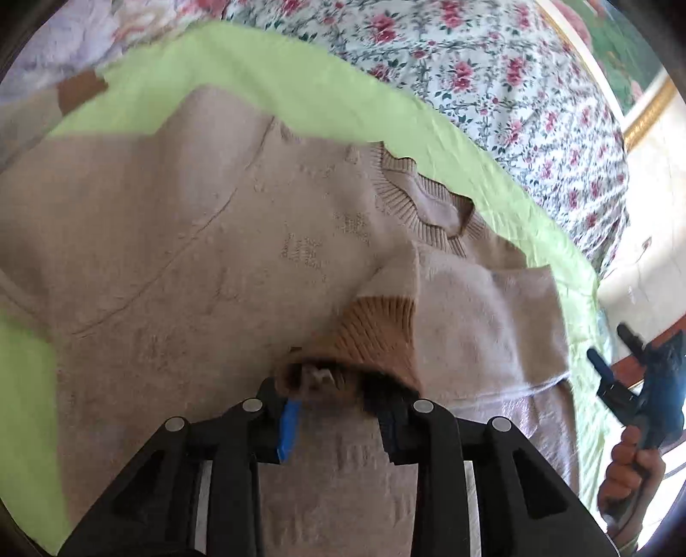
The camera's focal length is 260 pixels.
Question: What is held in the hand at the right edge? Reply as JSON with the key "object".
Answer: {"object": "black gripper"}

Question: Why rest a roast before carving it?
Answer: To keep it juicy

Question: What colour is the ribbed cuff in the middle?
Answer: Reddish brown

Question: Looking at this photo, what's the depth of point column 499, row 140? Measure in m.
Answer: 0.379 m

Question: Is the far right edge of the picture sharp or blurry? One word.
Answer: Blurry

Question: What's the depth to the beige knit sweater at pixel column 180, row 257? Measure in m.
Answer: 0.108 m

